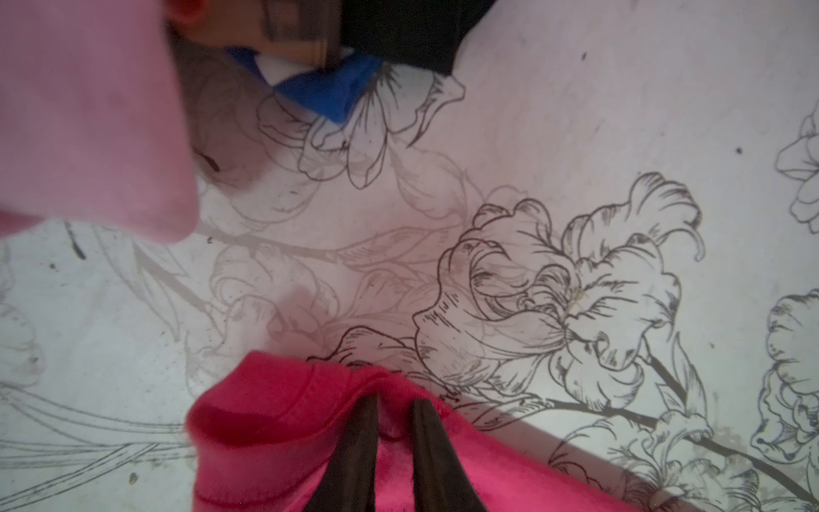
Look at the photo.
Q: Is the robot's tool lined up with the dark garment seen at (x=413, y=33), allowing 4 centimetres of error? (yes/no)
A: No.
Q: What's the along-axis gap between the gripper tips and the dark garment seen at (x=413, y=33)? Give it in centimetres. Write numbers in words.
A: Two centimetres.
